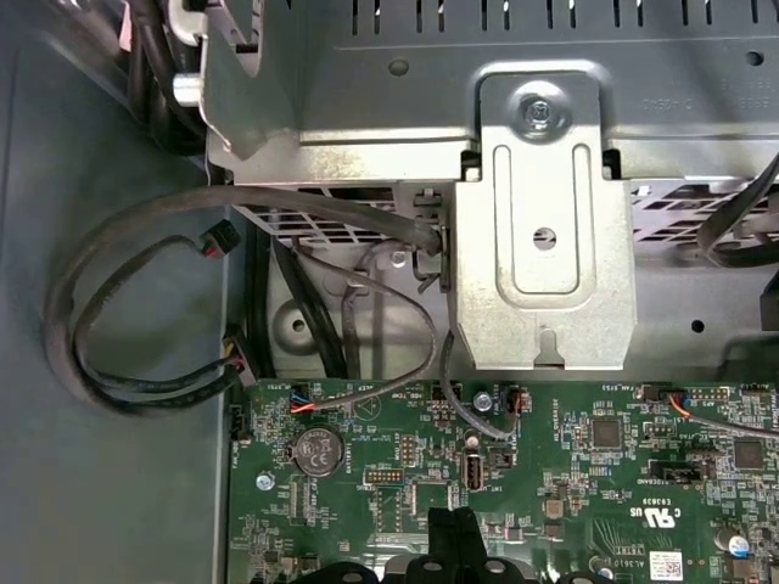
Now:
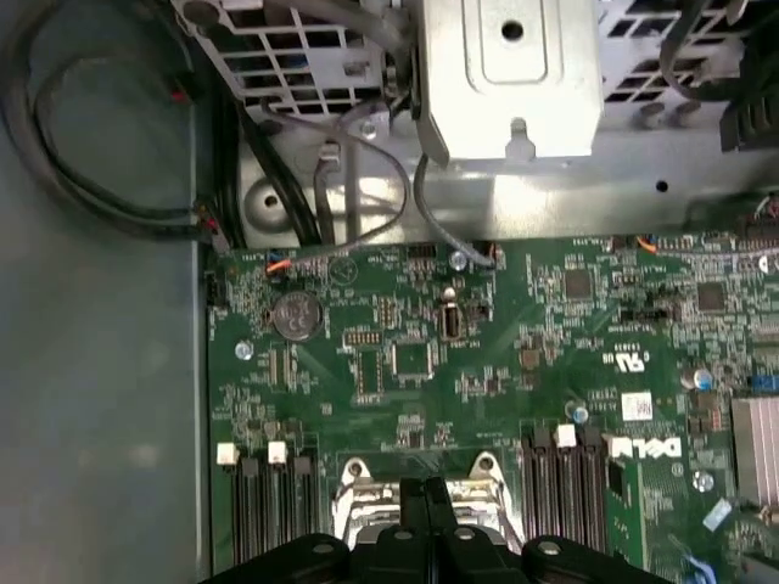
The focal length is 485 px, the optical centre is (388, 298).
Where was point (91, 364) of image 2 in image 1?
[114, 548]
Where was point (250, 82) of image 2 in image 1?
[283, 226]
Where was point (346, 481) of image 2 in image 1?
out of view
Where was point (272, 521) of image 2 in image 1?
out of view
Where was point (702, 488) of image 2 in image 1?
out of view
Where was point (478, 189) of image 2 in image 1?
hidden
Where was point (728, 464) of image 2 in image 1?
out of view
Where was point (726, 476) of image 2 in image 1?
out of view
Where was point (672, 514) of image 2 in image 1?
out of view
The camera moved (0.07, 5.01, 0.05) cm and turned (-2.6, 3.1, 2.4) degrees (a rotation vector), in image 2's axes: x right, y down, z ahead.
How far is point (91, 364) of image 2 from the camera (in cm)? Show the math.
In image 1: (114, 548)
Lens distortion: small
Without the rotation = (114, 548) rotated by (2.6, -3.1, -2.4) degrees = (96, 540)
Parallax in y = 540 - 364 = 176 px
Pixels from centre = 540 - 298 = 242 px
Depth = (focal length × move down - pixels from centre × move ahead) / parallax = (485 × 5.01 - 242 × 0.05) / 176 = (2429.85 - 12.1) / 176 = 2417.75 / 176 = 13.7 cm
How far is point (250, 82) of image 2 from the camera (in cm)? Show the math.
In image 1: (283, 226)
Lens distortion: small
Without the rotation = (283, 226) rotated by (2.6, -3.1, -2.4) degrees = (251, 207)
Parallax in y = 207 - 82 = 125 px
Pixels from centre = 207 - 298 = -91 px
Depth = (focal length × move down - pixels from centre × move ahead) / parallax = (485 × 5.01 - (-91) × 0.05) / 125 = (2429.85 - (-4.55)) / 125 = 2434.4 / 125 = 19.5 cm
